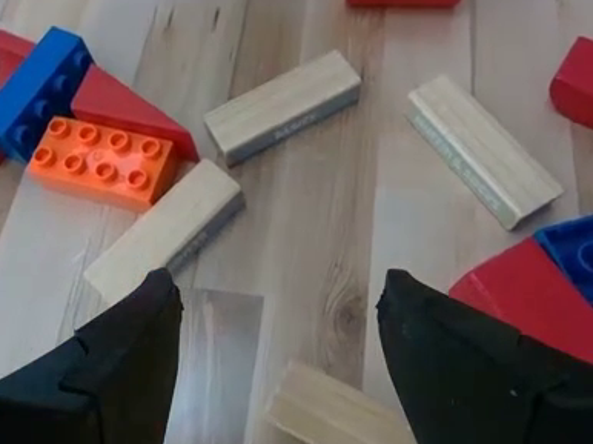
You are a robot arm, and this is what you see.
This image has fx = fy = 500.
Q1. What would the orange block seen at (99, 162) measure tip to tip?
A1. ~6.5 centimeters

Q2. For my lab report, what is the width of the orange block seen at (99, 162)?
A2. ~3.4 centimeters

